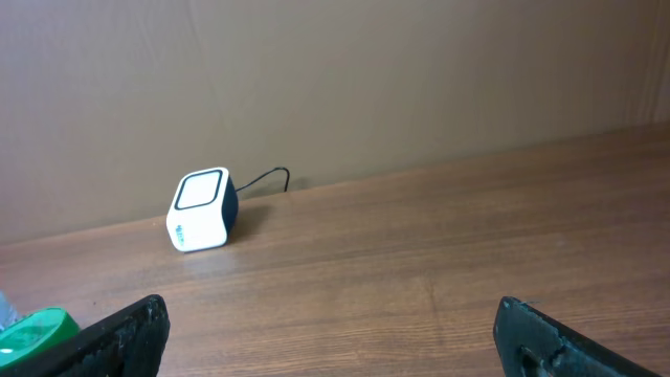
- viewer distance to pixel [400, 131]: 0.613 m
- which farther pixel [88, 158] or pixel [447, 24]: pixel [88, 158]
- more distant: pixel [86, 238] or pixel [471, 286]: pixel [86, 238]
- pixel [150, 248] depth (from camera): 0.566 m
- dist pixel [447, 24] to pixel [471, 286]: 0.409 m
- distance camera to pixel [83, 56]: 0.575 m
